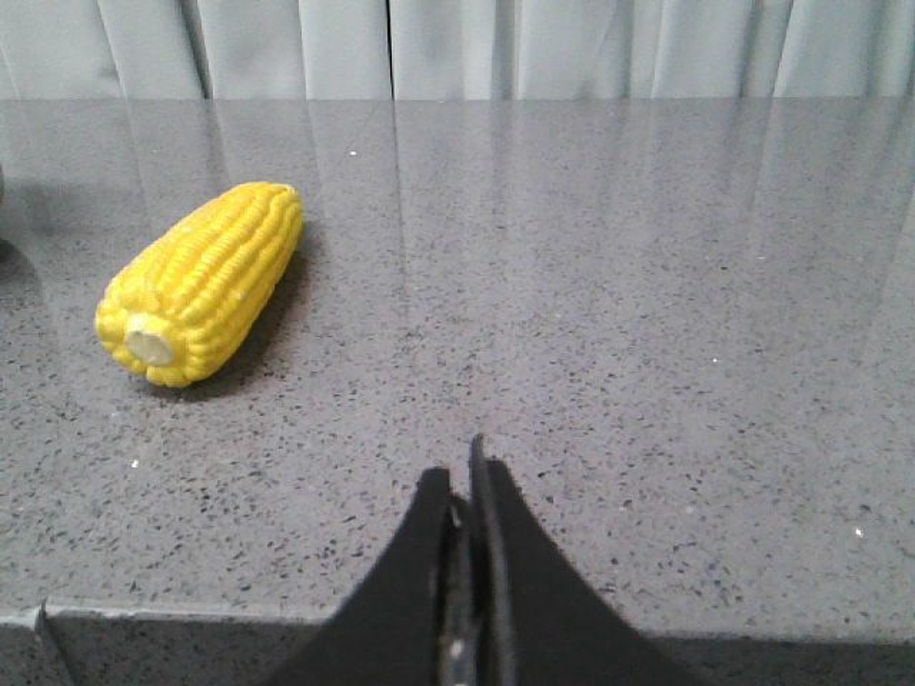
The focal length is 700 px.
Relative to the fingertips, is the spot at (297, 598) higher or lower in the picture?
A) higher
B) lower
B
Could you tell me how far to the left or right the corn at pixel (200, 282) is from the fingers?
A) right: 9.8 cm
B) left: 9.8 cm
B
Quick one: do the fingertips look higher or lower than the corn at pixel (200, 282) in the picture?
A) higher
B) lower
B
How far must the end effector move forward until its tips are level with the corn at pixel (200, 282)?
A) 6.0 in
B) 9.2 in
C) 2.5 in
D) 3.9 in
A
